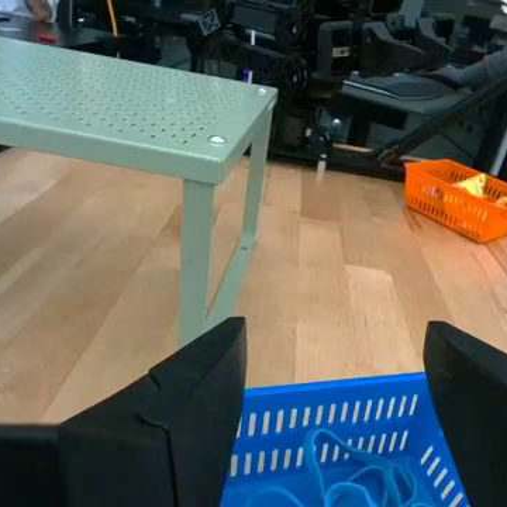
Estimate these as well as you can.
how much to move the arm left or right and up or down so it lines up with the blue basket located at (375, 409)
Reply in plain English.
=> Move the gripper 4.0 centimetres right and 11.8 centimetres down.
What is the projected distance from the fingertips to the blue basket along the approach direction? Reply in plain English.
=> About 12.5 centimetres, forward only.
